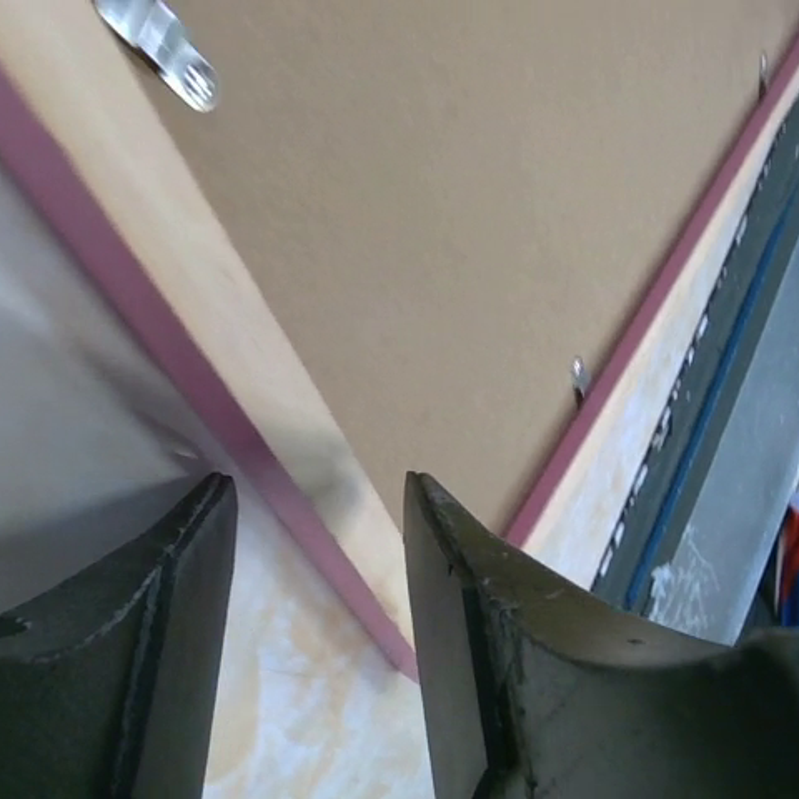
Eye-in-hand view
The metal clip at pixel (x=165, y=32) lies to the gripper's left.
The camera sees the metal clip at pixel (x=165, y=32) at a depth of 10.7 centimeters.
